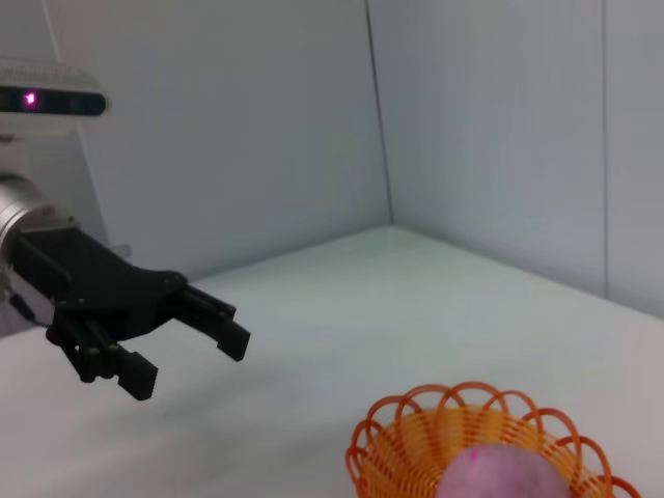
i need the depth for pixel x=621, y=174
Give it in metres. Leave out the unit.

0.555

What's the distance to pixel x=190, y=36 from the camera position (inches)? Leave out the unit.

30.4

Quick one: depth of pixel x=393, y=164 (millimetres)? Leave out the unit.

904

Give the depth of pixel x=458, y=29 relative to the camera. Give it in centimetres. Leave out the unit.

69.7

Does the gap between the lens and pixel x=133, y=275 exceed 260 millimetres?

yes

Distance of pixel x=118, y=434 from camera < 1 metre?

yes

